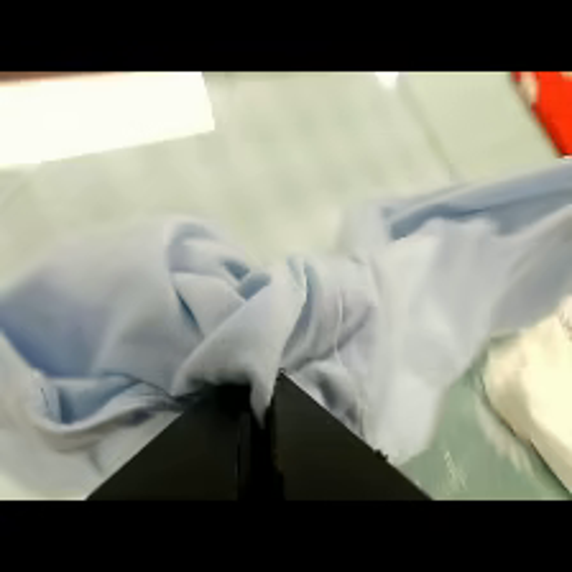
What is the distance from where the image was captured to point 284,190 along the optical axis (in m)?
0.694

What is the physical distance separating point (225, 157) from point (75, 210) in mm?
182

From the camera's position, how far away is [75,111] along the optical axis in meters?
0.602

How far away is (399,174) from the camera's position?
2.562 feet

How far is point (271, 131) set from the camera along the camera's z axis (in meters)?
0.717

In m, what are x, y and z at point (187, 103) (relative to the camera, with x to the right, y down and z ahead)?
(-0.088, -0.214, 0.680)

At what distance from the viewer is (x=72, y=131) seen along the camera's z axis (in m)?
0.594

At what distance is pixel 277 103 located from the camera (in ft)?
2.416

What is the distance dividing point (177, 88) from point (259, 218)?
0.567 feet

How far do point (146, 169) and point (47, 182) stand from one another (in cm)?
10.2

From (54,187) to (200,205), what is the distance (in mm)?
142

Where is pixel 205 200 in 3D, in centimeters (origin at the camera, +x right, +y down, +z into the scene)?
(-6.4, -10.0, 64.0)

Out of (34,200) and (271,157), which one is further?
(271,157)

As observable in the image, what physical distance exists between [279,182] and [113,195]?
19.3cm

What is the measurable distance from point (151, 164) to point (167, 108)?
0.079 metres

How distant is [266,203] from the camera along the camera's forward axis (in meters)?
0.676

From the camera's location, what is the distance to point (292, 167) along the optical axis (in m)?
0.711

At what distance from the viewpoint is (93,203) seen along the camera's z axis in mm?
584

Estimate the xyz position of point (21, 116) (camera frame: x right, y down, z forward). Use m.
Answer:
(-0.227, -0.167, 0.569)
